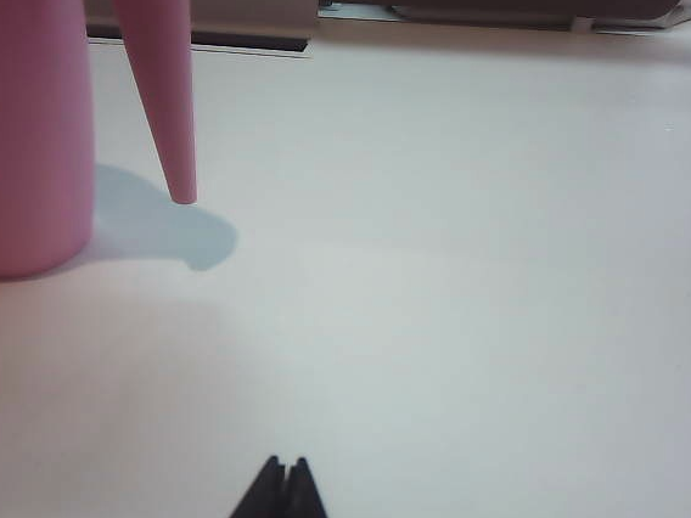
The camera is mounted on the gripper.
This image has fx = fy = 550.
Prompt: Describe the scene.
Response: A smooth, pale surface fills most of the view, with part of a pink object with a tapered spout at the upper left casting a soft shadow. Some dark and grey items are partly visible along the top edge. The dark tips of the gripper show at the bottom.

Prompt: Is the point at 320,270 in front of the point at 314,3, as seen from the camera? Write 1 for yes and 0 for no.
Response: 1

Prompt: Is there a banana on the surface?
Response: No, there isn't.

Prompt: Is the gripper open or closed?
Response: Closed, or very nearly so.

Prompt: Is the point at 670,51 more remote from the camera than the point at 409,372? Write 1 for yes and 0 for no.
Response: 1

Prompt: Let me know the depth of the watering can @ 11,135. (in m) Tell me briefly.
Response: It's roughly 0.259 m from the lens.

